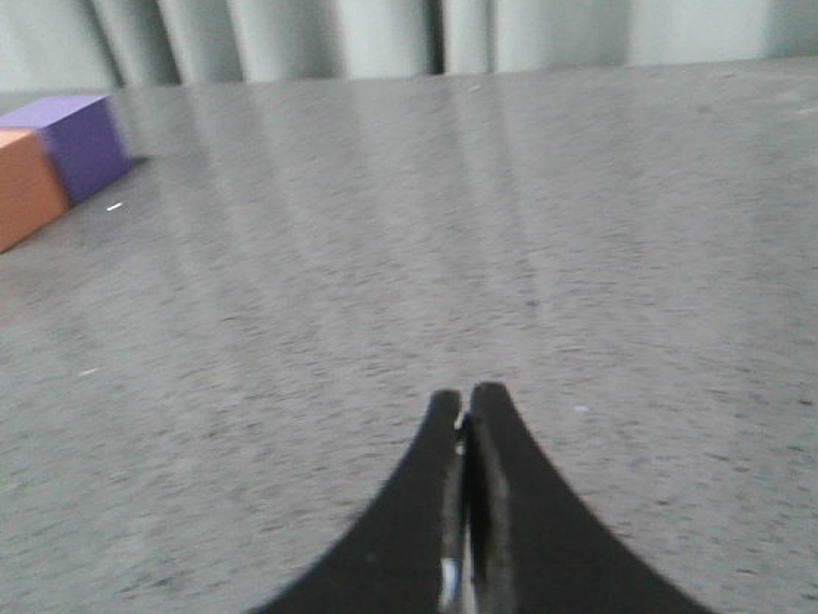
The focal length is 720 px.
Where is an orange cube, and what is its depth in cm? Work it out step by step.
Position in the image: (34, 200)
Edges: (33, 133), (33, 231)
Size in pixels = 231 - 133 = 98 px
Physical size ≈ 6.5 cm
Distance = focal length · physical size / size in pixels = 720 · 6.5 / 98 = 47.8 cm
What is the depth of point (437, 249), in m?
0.405
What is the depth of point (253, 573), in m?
0.239
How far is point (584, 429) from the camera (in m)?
0.275
